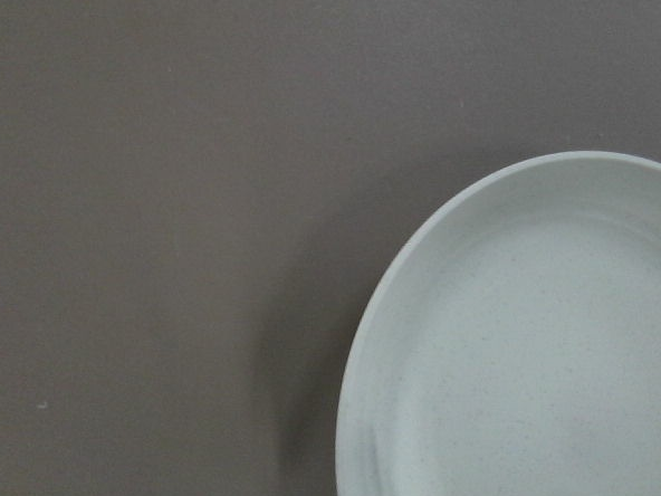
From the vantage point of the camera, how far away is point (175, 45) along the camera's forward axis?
0.610 ft

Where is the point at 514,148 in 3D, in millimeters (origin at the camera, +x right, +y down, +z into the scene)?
(74, -40, 208)

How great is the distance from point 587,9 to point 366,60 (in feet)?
0.347

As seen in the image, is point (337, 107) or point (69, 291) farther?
point (337, 107)

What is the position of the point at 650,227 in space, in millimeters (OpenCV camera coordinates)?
(124, -8, 199)

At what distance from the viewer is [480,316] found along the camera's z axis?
0.617ft

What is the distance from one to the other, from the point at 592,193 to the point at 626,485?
10.9 centimetres

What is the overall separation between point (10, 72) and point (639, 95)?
0.806ft

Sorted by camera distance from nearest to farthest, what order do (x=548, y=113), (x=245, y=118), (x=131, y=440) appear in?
(x=131, y=440), (x=245, y=118), (x=548, y=113)

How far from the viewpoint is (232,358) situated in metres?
0.176

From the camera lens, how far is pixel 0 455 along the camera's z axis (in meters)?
0.159

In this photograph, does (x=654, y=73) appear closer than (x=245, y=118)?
No

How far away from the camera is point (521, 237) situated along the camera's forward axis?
0.193 meters

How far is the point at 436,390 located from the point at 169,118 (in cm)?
13.3

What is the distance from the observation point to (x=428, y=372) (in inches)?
7.10

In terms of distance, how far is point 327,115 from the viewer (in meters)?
0.194

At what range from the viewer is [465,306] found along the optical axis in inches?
7.35

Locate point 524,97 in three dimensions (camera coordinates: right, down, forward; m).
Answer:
(0.079, -0.062, 0.212)

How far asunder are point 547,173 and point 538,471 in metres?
0.107

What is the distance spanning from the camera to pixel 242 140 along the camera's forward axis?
18.6 cm

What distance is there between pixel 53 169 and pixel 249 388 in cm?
9.7

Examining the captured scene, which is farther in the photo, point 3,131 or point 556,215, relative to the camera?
point 556,215

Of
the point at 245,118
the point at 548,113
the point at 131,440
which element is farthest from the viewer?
the point at 548,113
